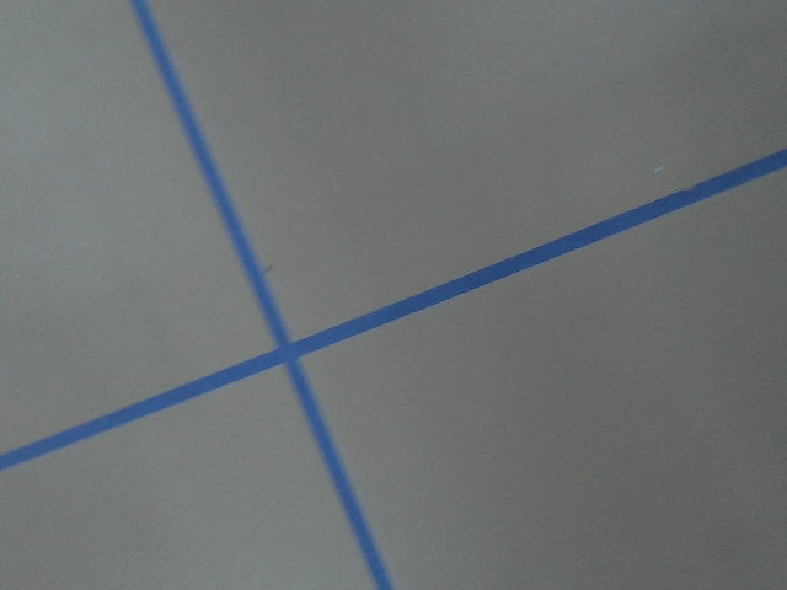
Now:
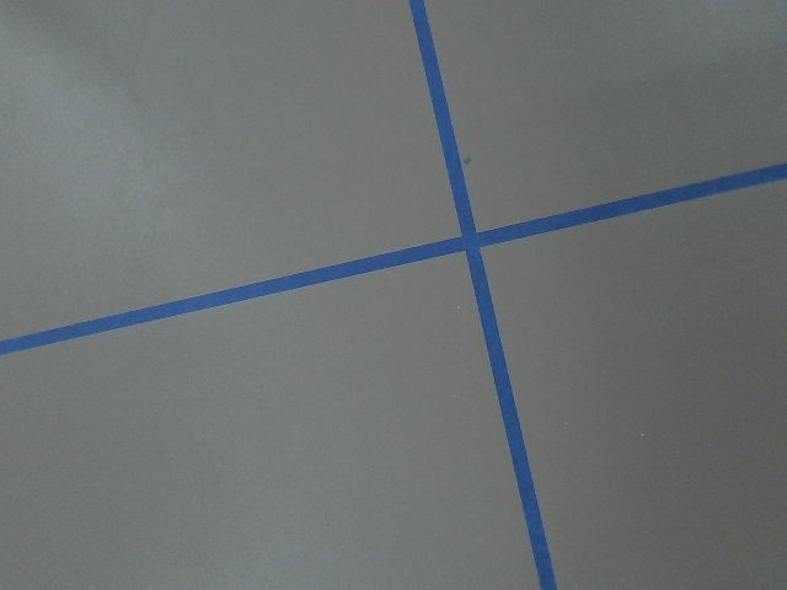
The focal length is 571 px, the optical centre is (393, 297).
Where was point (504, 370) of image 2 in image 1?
[342, 483]
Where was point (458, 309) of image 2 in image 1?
[285, 426]
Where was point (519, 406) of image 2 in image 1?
[362, 518]
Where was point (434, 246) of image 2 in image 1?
[251, 364]
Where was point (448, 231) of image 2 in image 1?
[262, 346]
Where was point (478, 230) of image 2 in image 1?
[293, 340]
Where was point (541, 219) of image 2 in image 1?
[355, 319]
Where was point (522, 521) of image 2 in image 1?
out of view
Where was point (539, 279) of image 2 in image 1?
[362, 383]
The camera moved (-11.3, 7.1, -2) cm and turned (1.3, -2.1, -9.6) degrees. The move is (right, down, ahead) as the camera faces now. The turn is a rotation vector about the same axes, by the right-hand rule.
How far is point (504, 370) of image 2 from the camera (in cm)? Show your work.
Match in image 1: (342, 483)
Lens distortion: small
Without the rotation = (342, 483) rotated by (-1.3, 2.1, 9.6) degrees = (331, 487)
Parallax in x = 331 - 504 = -173 px
Pixels from centre = 331 - 393 = -62 px
Depth = (focal length * move right - pixels from centre * move ahead) / parallax = (571 * (-11.3) - (-62) * (-2)) / (-173) = (-6452.3 - 124) / (-173) = -6576.3 / (-173) = 38.0 cm
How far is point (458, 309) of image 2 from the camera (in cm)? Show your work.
Match in image 1: (285, 426)
Lens distortion: small
Without the rotation = (285, 426) rotated by (-1.3, 2.1, 9.6) degrees = (285, 421)
Parallax in x = 285 - 458 = -173 px
Pixels from centre = 285 - 393 = -108 px
Depth = (focal length * move right - pixels from centre * move ahead) / parallax = (571 * (-11.3) - (-108) * (-2)) / (-173) = (-6452.3 - 216) / (-173) = -6668.3 / (-173) = 38.5 cm
